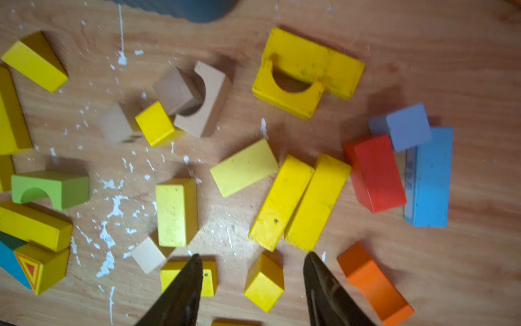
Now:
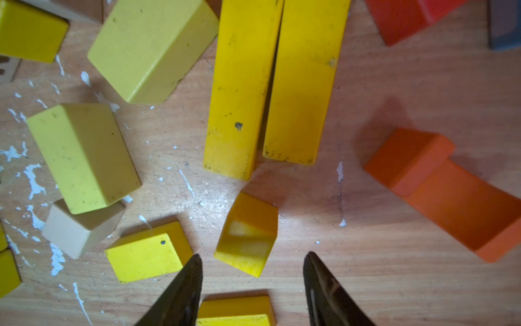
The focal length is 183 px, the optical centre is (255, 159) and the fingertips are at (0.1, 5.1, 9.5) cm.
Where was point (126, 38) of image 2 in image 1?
[235, 169]
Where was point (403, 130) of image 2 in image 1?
[360, 245]
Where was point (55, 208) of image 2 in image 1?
[149, 239]
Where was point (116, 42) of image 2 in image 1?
[229, 169]
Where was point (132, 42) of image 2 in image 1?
[237, 172]
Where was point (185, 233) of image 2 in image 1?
[217, 270]
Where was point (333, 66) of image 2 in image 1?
[330, 208]
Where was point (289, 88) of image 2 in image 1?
[307, 212]
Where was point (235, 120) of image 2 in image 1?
[275, 217]
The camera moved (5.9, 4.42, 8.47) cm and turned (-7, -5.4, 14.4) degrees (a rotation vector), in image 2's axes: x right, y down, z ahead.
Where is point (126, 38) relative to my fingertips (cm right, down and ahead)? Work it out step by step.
Same point in image 1: (235, 169)
Lens distortion: small
Without the rotation = (235, 169) rotated by (7, 5.4, -14.4) degrees = (252, 149)
Disparity in x = 252 - 126 = 126 px
Pixels from centre = 252 - 255 = -3 px
Depth = (focal length × move right - pixels from centre × move ahead) / disparity = (183 × 5.9 - (-3) × 8.47) / 126 = (1079.7 - (-25.41)) / 126 = 1105.11 / 126 = 8.8 cm
Right of the camera ≈ -6.2 cm
Down from the camera ≈ -5.5 cm
Offset = (right, down, depth) - fingertips = (-6.2, -5.5, 8.8) - (0.1, 5.1, 9.5) = (-6.3, -10.6, -0.7) cm
Between the fingers? no
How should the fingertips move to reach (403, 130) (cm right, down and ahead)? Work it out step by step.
Same point in image 1: (360, 245)
Lens distortion: small, but non-square pixels can throw off triangulation
Depth ≈ 9.7 cm
Right of the camera = (x - centre x) × depth / focal length = (403 - 255) × 9.7 / 183 = 7.8 cm
Down from the camera = (y - centre y) × depth / focal length = (130 - 159) × 9.7 / 183 = -1.5 cm
Offset = (right, down, depth) - fingertips = (7.8, -1.5, 9.7) - (0.1, 5.1, 9.5) = (7.7, -6.6, 0.2) cm
Between the fingers? no
